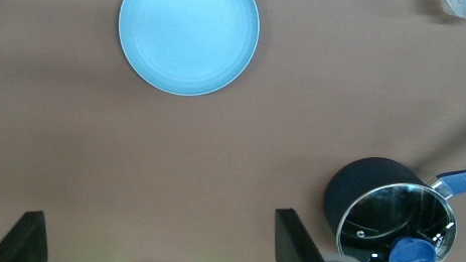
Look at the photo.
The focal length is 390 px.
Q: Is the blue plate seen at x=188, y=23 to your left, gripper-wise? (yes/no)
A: no
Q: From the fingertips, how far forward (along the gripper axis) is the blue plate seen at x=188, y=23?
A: about 16.5 inches
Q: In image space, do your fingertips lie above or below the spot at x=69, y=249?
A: above
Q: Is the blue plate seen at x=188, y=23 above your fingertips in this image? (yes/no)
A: yes
